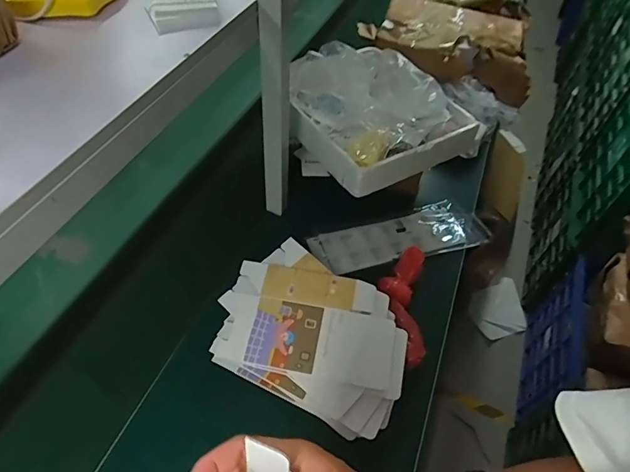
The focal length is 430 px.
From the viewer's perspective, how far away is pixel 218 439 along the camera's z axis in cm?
70.1

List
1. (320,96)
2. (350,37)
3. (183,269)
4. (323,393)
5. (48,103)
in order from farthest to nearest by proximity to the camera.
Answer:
(350,37) > (183,269) > (320,96) > (323,393) > (48,103)

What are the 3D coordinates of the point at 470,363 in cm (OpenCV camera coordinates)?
(53.4, 43.6, 148.7)

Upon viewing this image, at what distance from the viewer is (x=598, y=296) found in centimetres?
117.7

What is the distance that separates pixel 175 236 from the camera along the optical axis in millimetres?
1038

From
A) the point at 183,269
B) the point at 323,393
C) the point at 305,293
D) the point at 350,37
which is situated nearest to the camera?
the point at 323,393

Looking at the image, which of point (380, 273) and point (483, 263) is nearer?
point (380, 273)

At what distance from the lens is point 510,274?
5.449ft

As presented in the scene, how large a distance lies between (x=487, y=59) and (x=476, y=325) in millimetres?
883

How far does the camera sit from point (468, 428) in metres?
1.298

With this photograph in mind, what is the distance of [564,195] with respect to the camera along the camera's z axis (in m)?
1.560

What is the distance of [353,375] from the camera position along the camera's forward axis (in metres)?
0.669

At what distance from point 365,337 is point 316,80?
1.644 ft

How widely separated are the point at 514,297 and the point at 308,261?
116.2cm

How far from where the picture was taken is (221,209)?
1010mm

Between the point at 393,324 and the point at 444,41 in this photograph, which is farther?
the point at 444,41

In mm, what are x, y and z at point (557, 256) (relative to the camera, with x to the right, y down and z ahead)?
(772, 65, 1380)

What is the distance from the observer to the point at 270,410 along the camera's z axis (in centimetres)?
71.1

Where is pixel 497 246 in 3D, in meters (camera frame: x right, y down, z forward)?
(0.679, 0.038, 1.611)

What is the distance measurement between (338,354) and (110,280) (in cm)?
63.0

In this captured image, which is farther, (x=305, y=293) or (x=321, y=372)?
(x=305, y=293)

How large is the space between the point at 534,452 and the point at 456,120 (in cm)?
92.4

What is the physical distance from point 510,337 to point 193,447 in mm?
1192
